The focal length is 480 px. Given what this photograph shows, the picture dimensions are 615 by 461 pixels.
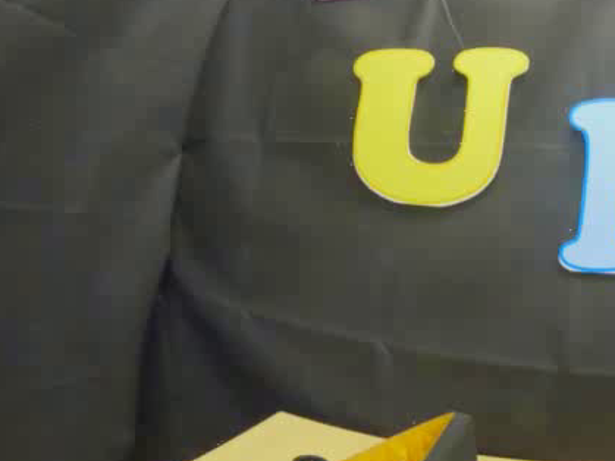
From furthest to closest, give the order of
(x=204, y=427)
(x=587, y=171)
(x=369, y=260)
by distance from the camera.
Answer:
(x=204, y=427)
(x=369, y=260)
(x=587, y=171)

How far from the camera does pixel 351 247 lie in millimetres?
784

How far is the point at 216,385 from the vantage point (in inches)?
39.41

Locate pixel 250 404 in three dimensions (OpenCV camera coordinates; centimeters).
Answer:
(-16.1, 39.9, 94.9)

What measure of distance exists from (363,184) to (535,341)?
393 mm

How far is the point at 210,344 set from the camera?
0.994 m

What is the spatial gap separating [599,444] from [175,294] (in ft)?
2.950

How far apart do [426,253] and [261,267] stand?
33.1 centimetres

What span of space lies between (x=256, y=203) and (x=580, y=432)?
718 mm

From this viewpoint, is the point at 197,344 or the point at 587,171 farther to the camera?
the point at 197,344

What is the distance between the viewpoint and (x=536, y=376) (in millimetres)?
622

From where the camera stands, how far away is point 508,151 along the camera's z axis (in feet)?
2.079

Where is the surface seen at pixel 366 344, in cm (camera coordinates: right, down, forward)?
(8.8, 21.5, 77.9)

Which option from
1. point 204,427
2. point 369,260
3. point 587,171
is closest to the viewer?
point 587,171

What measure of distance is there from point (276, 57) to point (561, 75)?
54.9cm

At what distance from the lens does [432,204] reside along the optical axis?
70.3 centimetres

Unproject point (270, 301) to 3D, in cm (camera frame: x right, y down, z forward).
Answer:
(-7.7, 14.6, 88.6)

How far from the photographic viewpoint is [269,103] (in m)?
0.888

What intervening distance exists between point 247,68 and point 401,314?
2.032ft

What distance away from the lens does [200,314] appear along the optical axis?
100.1 cm

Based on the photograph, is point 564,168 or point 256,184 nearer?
point 564,168

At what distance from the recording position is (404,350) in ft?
2.428

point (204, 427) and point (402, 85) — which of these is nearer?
point (402, 85)
